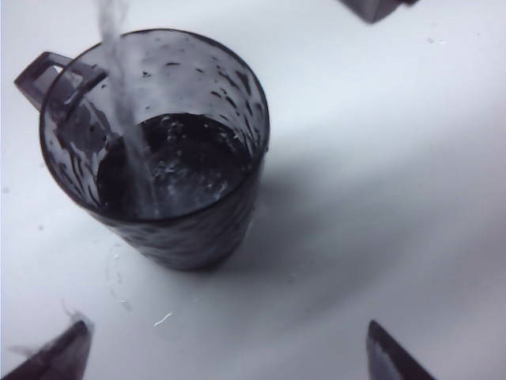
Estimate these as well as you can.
[INFO] fingertip distance (the cup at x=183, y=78): 0.107 m
